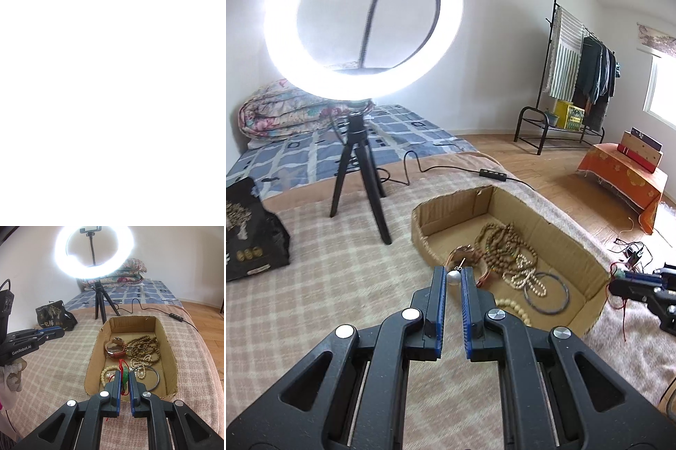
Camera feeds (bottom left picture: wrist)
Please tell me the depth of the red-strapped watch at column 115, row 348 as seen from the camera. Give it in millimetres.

Somewhere near 322mm.

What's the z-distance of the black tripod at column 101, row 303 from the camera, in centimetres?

Approximately 40cm.

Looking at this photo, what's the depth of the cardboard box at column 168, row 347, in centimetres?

22cm, roughly.

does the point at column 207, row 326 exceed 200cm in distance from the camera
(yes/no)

no

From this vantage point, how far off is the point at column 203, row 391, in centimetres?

That's 16cm.

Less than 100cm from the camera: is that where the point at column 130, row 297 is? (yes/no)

yes

